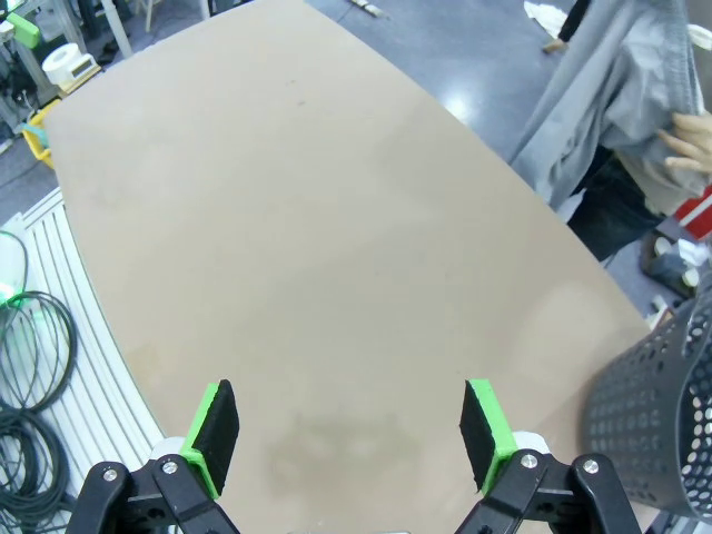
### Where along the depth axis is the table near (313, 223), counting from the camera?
20.3 inches

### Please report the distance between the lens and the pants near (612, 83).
18.5 inches

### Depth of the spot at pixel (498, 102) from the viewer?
71.7 inches

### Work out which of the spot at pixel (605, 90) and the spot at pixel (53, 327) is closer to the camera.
the spot at pixel (605, 90)

